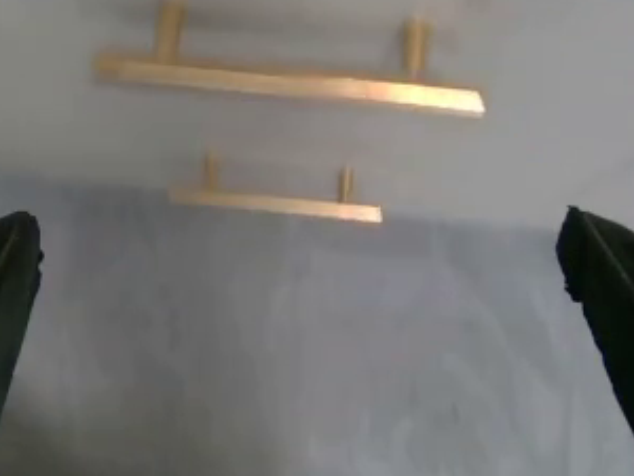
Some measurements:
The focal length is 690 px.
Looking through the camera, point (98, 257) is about 0.658 m away.
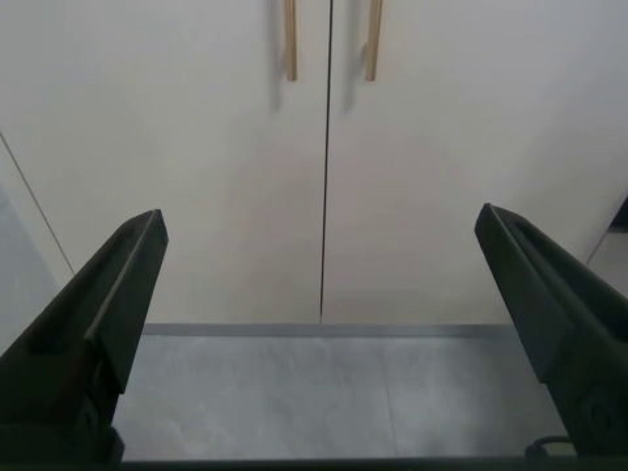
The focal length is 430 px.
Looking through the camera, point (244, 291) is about 0.682 m away.
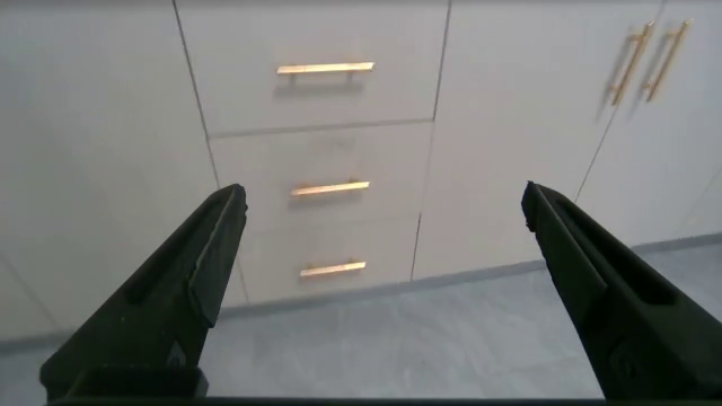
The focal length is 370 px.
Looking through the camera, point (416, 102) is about 0.656 m away.
